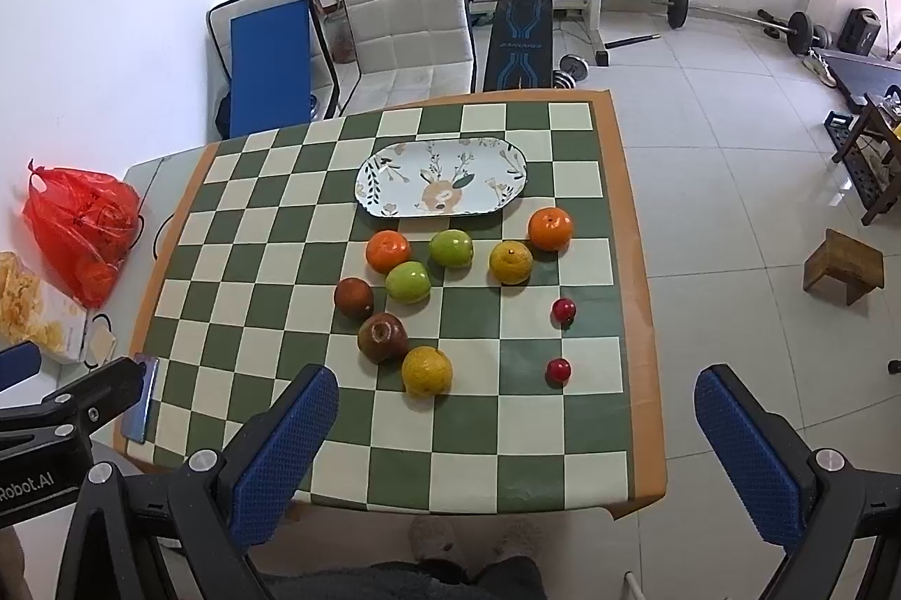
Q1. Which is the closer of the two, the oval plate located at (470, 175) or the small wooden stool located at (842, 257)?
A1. oval plate

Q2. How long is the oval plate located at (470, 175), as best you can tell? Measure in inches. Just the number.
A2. 11.0

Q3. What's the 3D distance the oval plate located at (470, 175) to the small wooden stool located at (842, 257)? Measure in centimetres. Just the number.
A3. 130.2

